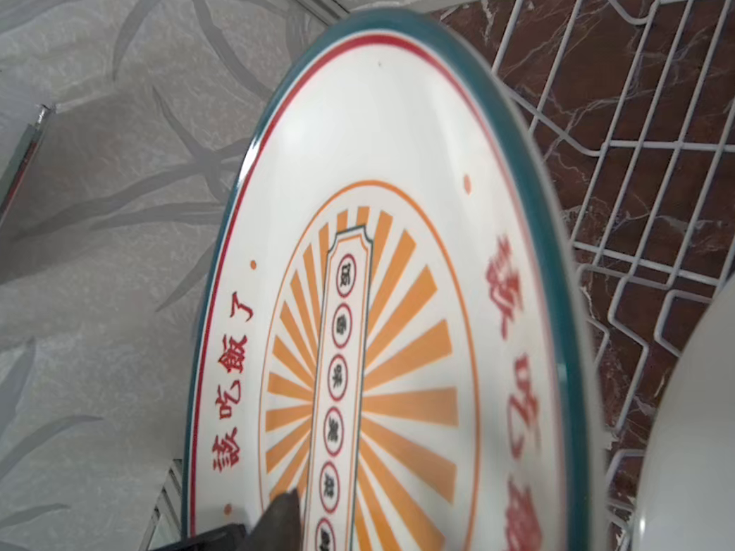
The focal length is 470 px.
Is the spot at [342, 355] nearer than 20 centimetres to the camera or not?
yes
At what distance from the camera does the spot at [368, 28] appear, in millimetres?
110 millimetres
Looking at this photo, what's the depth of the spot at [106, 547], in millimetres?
781 millimetres
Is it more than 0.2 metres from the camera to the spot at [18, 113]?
yes
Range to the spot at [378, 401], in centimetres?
11.7 centimetres
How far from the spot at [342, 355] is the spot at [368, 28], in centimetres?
7.9 centimetres
